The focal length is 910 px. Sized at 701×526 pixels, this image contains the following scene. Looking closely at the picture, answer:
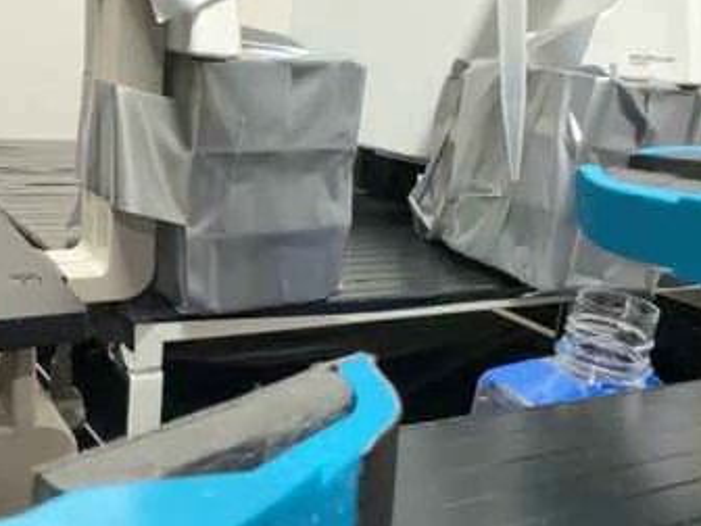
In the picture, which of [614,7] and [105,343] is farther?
[614,7]

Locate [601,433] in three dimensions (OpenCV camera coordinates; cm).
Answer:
(8.6, 5.9, 32.6)

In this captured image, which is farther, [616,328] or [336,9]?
[336,9]

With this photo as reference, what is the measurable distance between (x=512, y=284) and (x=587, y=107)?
0.102 m

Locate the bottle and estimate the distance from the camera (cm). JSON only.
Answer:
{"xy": [608, 337], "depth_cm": 39.1}

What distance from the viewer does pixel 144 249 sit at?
383 mm

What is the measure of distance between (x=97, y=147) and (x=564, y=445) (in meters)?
0.216

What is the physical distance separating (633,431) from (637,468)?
3.0cm

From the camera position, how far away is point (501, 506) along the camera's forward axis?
0.268 m

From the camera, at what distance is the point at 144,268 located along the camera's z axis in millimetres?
385

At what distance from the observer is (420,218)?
58.6 cm

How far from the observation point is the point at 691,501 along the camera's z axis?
0.286 m

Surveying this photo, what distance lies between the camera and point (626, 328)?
390 millimetres

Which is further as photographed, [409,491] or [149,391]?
[149,391]

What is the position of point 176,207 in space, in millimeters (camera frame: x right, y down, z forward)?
(-72, -23, 369)

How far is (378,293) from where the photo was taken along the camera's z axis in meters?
0.453

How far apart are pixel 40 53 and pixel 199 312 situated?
84.7 centimetres

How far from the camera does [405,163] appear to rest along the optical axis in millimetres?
700
